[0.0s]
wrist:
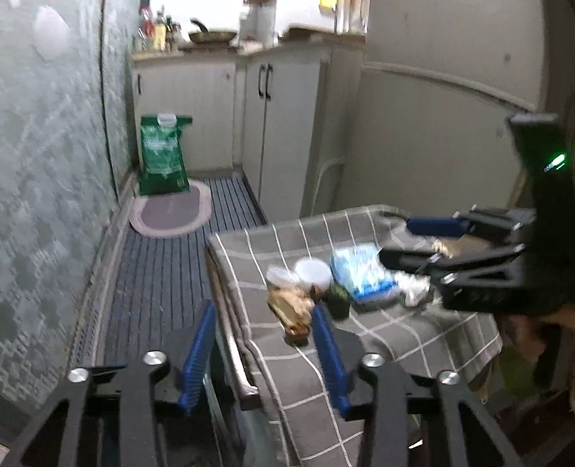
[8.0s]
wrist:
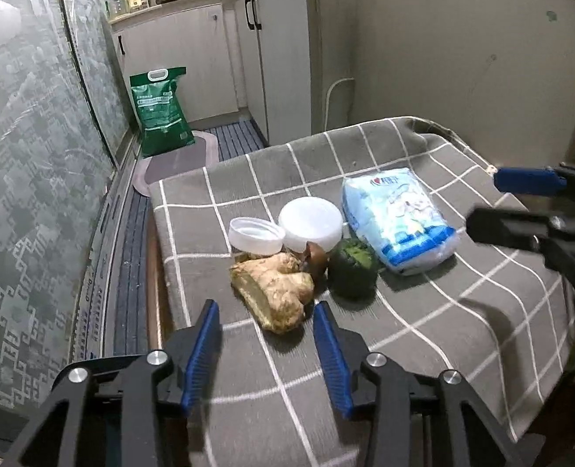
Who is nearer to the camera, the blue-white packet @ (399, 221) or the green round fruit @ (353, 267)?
The green round fruit.

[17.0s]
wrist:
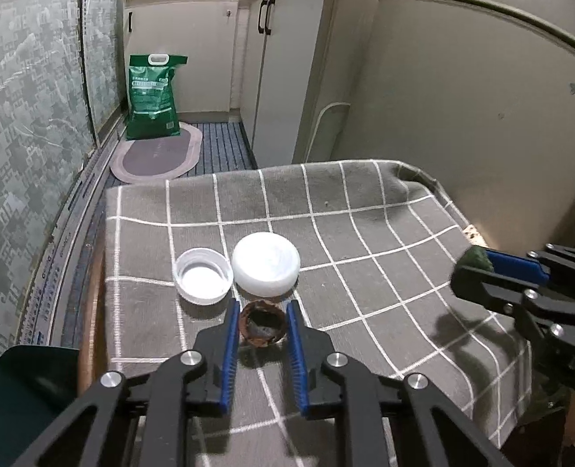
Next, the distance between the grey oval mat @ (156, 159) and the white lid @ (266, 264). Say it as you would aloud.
One hundred four centimetres.

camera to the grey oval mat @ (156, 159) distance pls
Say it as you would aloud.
Ninety-eight centimetres.

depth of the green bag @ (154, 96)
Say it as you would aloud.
One hundred centimetres.

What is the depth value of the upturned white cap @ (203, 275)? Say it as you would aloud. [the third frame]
Fourteen centimetres.

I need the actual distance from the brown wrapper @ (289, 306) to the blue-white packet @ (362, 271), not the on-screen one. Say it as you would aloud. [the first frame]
Nine centimetres.

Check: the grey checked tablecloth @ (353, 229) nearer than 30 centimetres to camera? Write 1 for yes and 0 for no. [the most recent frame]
1

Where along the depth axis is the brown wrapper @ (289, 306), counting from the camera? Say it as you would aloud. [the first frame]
Twenty-two centimetres.

